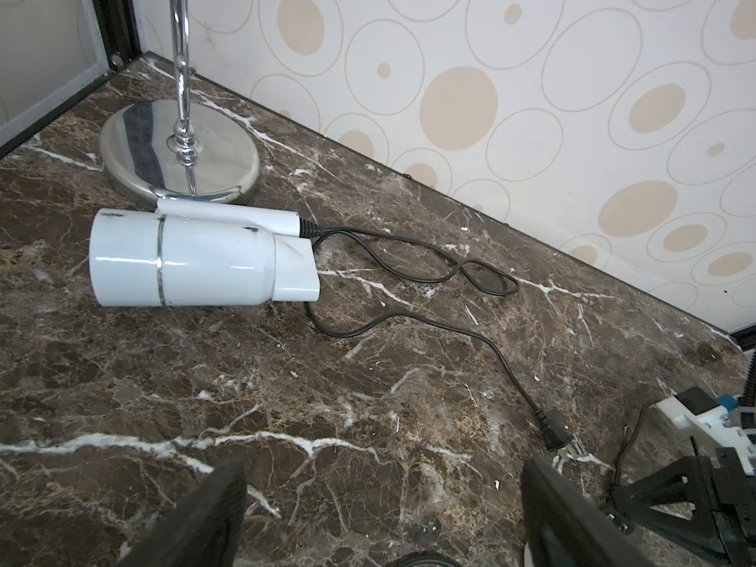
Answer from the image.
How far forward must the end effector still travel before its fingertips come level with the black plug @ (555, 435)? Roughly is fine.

18 centimeters.

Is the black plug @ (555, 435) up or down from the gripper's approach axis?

Down.

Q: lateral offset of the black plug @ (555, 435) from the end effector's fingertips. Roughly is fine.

18 centimeters to the right.

